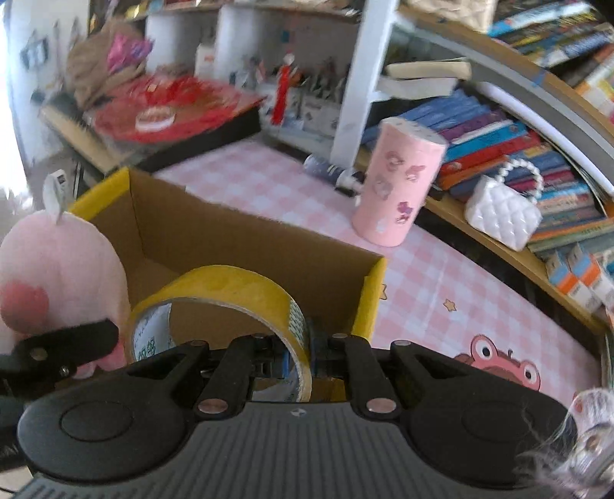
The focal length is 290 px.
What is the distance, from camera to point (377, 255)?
194 mm

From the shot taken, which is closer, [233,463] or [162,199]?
[233,463]

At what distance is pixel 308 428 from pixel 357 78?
465 millimetres

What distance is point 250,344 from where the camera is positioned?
91mm

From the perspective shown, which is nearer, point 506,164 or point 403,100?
point 506,164

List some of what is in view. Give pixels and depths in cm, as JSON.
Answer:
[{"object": "yellow tape roll", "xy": [226, 298], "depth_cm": 9.6}, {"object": "bookshelf", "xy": [499, 127], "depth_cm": 35.0}, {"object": "pink cylinder", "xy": [395, 184], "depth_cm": 32.6}, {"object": "pink checked table", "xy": [430, 284], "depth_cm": 35.5}, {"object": "white quilted handbag", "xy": [503, 215], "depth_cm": 36.6}, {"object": "plush", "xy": [58, 265], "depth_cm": 8.2}]

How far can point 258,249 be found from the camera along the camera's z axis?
0.734 ft

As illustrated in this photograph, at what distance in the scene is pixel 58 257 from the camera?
0.083 m

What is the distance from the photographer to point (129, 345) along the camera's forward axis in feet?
0.350

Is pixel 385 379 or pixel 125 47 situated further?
pixel 125 47

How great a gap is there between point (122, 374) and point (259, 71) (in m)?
0.769

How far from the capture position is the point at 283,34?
2.189 feet

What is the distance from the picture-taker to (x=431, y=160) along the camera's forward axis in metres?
0.299

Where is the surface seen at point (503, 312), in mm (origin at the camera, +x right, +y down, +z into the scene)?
(309, 86, 341)

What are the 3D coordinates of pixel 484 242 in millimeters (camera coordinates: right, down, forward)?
(310, -21, 402)

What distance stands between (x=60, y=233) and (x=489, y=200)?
1.608ft

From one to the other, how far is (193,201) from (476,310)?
371 mm

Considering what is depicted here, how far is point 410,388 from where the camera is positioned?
0.216 ft
